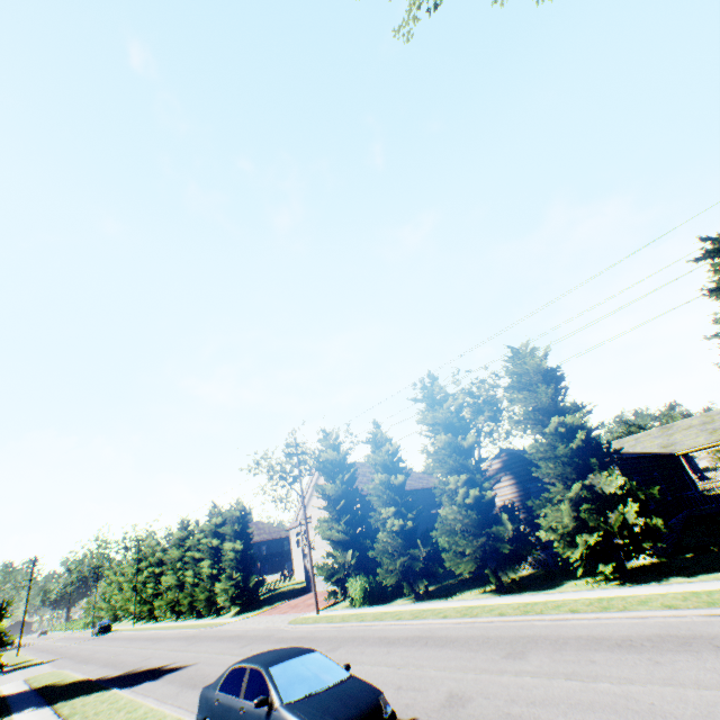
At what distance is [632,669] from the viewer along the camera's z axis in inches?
286

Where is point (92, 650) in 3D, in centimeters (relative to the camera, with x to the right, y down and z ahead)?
(-2516, 2739, 3391)

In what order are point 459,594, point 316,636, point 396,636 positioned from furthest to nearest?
point 459,594 > point 316,636 > point 396,636

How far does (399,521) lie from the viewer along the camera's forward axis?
21312 mm

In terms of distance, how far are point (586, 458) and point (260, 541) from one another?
68.4 meters

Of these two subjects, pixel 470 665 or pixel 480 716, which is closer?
pixel 480 716

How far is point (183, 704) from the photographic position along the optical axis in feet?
38.9

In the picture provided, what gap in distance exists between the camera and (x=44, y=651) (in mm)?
46125

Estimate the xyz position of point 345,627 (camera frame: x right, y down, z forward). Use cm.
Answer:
(-70, 1335, 1798)

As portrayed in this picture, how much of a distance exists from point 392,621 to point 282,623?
10.9 m

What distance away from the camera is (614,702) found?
6305 mm

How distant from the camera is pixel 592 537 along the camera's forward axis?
1380cm

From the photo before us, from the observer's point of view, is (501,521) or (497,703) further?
(501,521)

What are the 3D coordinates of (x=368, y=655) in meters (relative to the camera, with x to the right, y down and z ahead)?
(0.29, 10.19, 12.42)

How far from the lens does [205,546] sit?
42.0m

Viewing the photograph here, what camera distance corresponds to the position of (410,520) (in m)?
22.0

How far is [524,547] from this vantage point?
17.1 metres

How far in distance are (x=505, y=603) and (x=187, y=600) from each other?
41191 millimetres

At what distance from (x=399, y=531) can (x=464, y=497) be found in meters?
5.04

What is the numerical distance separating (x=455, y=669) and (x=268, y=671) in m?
5.27

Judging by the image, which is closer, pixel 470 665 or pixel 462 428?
pixel 470 665

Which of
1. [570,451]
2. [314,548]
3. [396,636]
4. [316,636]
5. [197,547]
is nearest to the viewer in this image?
[396,636]

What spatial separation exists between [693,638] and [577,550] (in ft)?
22.1
